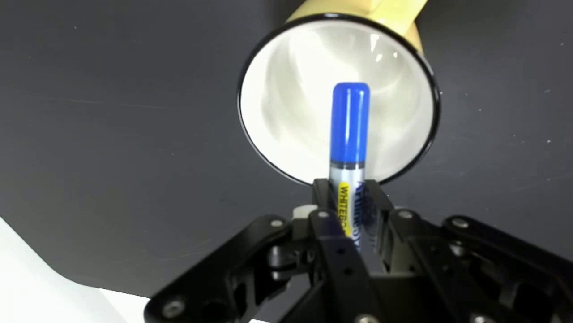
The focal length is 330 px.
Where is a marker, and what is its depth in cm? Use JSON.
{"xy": [351, 93], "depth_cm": 14.7}
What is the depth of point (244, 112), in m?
0.164
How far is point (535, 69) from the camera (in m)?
0.200
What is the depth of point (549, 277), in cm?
9.3
